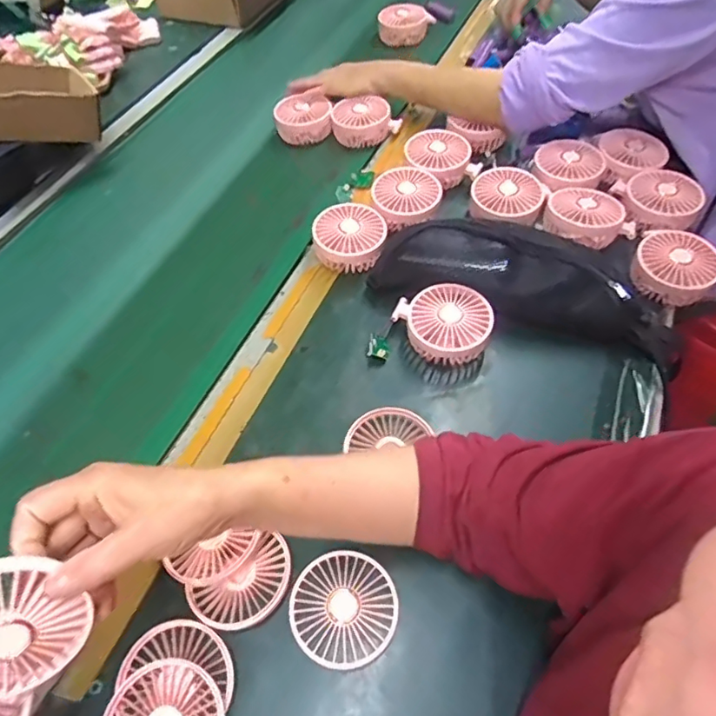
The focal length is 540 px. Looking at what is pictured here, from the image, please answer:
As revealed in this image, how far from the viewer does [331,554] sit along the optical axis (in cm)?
47.0

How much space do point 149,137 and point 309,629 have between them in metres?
0.820

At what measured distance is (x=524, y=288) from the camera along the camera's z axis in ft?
1.909

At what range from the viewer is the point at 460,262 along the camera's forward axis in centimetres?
59.4

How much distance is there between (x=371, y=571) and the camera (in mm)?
467

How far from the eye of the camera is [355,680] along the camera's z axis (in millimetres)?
425

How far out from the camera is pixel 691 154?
71.4 cm

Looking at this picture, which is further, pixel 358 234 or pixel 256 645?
pixel 358 234

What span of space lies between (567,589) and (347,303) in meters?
0.407

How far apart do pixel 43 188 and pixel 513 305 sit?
0.712m

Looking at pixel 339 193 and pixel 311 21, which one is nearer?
pixel 339 193

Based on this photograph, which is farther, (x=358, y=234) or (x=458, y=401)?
(x=358, y=234)

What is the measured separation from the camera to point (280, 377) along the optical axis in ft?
1.904

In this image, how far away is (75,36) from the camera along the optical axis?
964mm

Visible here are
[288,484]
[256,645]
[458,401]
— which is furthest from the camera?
[458,401]

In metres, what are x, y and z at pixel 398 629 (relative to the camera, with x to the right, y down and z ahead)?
(0.033, 0.222, 0.444)

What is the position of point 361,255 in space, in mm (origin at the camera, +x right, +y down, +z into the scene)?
(5, -120, 635)

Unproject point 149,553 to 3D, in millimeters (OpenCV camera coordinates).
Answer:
(-122, 114, 318)

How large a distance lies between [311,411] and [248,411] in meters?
0.066

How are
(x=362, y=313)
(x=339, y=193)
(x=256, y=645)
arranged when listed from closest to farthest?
(x=256, y=645)
(x=362, y=313)
(x=339, y=193)

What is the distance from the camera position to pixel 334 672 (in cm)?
42.8

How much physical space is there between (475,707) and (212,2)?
121.7 centimetres

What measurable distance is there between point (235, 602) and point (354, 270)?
385 millimetres
